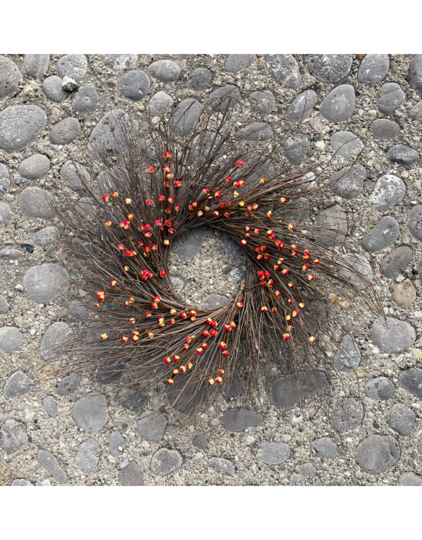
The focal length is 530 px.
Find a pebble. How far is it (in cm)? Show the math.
Location: (46, 282)
Edges: (24, 287), (68, 277)
Apparent size = √((68 - 24)² + (287 - 277)²) = 45 px
Actual size ≈ 6.4 cm
Distance from the camera = focal length · actual size / apparent size = 530 · 6.4 / 45 = 75.4 cm
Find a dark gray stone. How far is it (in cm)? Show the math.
Location: (377, 453)
Edges: (356, 460), (399, 447)
Apparent size = √((399 - 356)² + (460 - 447)²) = 45 px
Actual size ≈ 6.3 cm
Distance from the camera = focal length · actual size / apparent size = 530 · 6.3 / 45 = 74.2 cm
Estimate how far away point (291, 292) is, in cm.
71.1
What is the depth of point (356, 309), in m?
0.727
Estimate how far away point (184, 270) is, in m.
0.735
